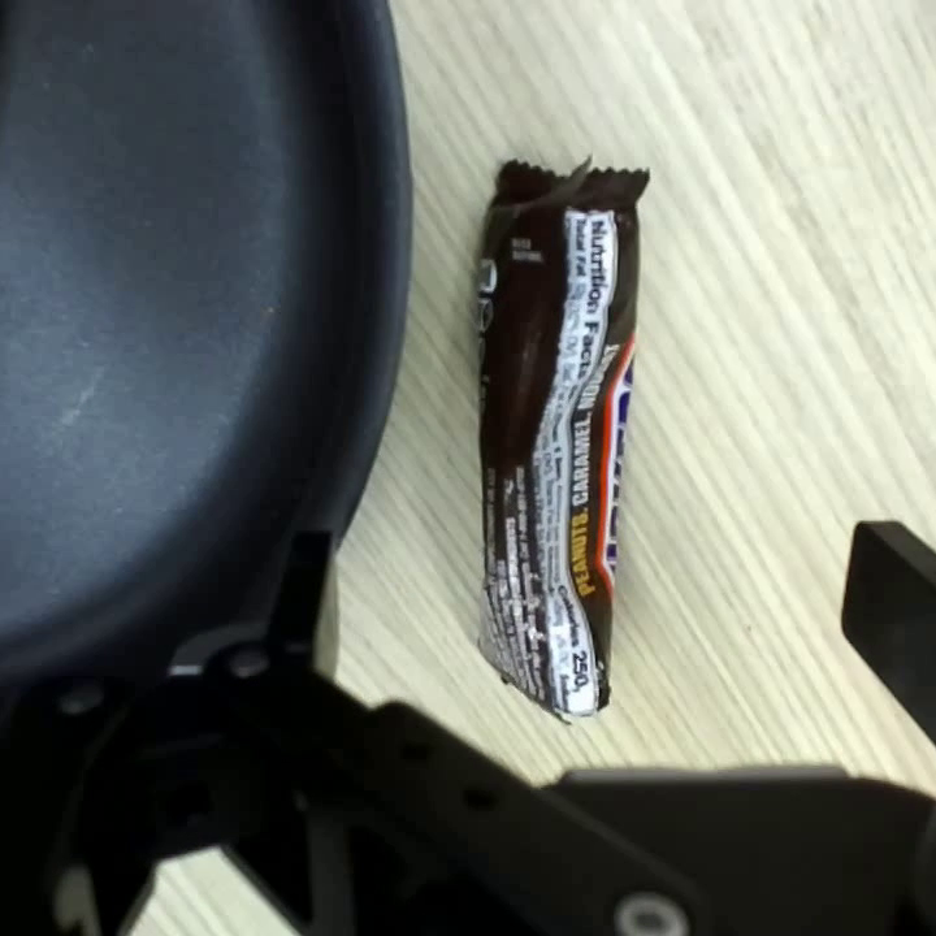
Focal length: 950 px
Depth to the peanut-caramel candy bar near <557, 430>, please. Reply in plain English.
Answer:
The depth of the peanut-caramel candy bar near <557, 430> is 205 millimetres.
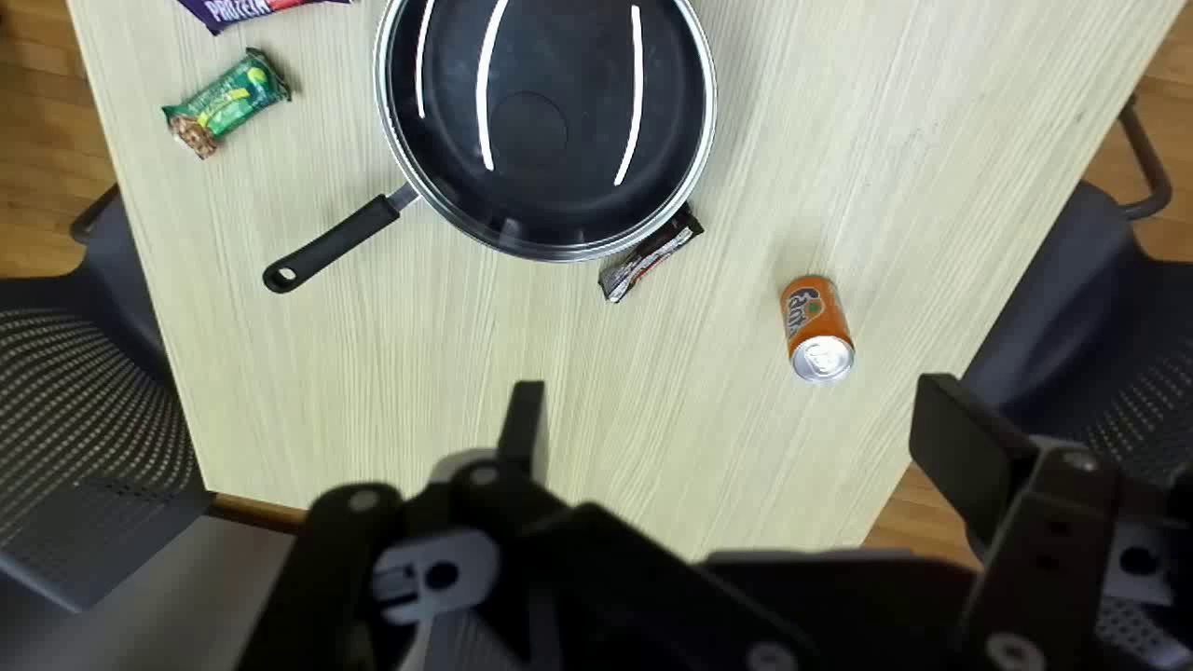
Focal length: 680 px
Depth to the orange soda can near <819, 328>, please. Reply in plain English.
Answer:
The depth of the orange soda can near <819, 328> is 603 millimetres.
